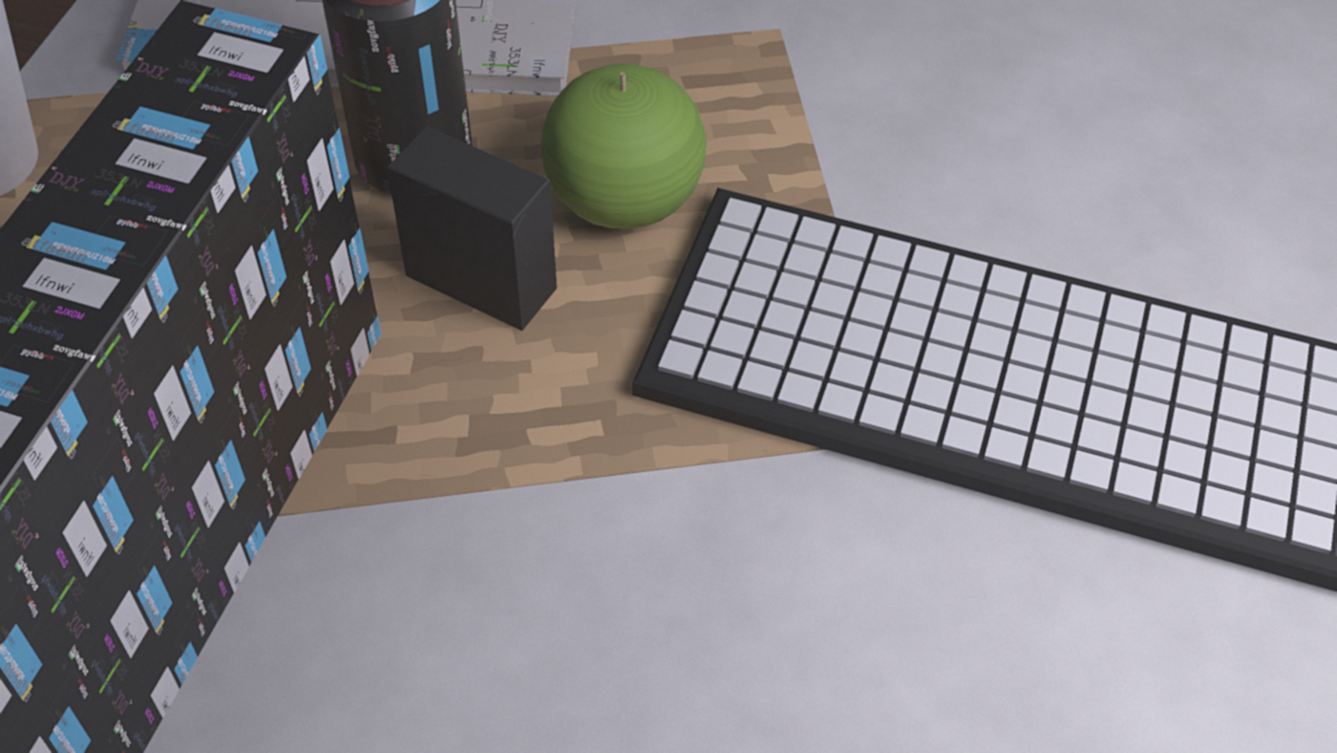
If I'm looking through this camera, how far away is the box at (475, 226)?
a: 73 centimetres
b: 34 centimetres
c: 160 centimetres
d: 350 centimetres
a: 73 centimetres
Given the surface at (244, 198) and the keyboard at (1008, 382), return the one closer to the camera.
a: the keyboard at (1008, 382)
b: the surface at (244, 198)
b: the surface at (244, 198)
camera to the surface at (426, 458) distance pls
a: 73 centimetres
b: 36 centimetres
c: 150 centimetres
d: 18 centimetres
a: 73 centimetres
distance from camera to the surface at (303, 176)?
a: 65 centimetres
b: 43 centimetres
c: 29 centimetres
a: 65 centimetres
